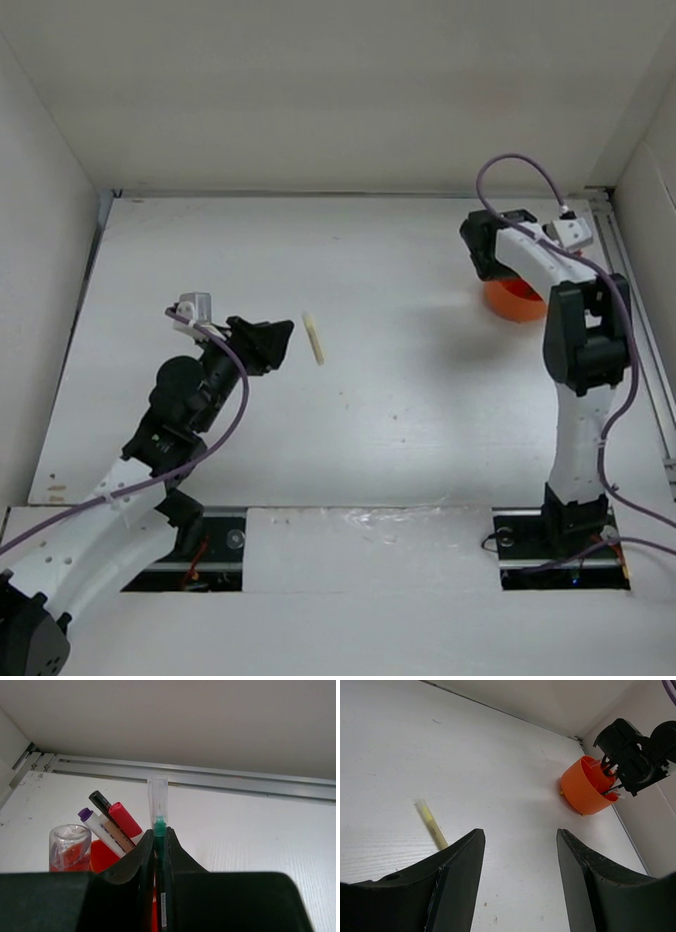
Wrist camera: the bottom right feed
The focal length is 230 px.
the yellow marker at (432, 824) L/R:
left
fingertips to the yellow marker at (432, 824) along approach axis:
4.7 inches
